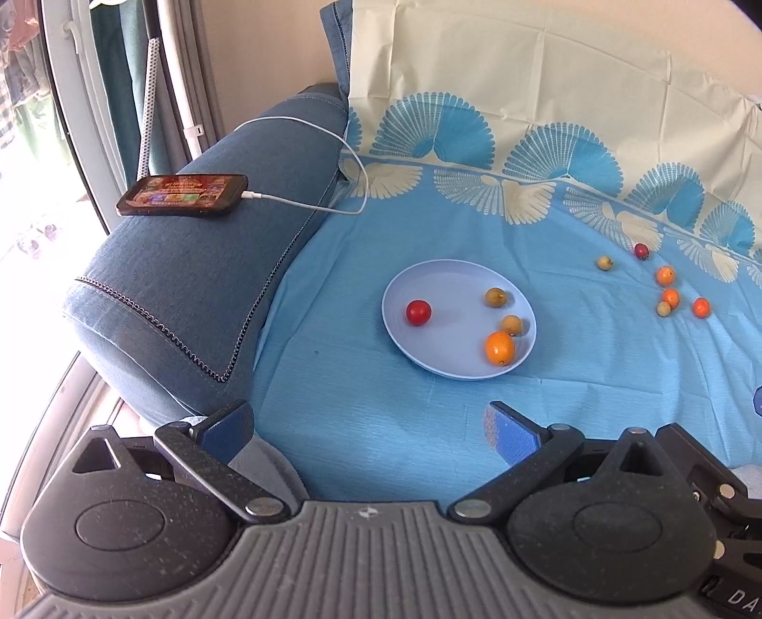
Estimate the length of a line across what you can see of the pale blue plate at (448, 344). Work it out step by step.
Actual span ≈ 19.0 cm
Opposite edges: (388, 284), (528, 354)
Span in pixels = sqrt((528 - 388)^2 + (354 - 284)^2) = 157 px
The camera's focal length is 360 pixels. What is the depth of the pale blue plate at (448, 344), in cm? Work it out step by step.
Distance = focal length * actual span / span in pixels = 360 * 19.0 / 157 = 43.6 cm
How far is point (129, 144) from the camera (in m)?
0.677
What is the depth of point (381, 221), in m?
0.574
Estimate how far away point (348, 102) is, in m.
0.649
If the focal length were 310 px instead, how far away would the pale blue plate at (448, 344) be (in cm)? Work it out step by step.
Distance = focal length * actual span / span in pixels = 310 * 19.0 / 157 = 37.5 cm
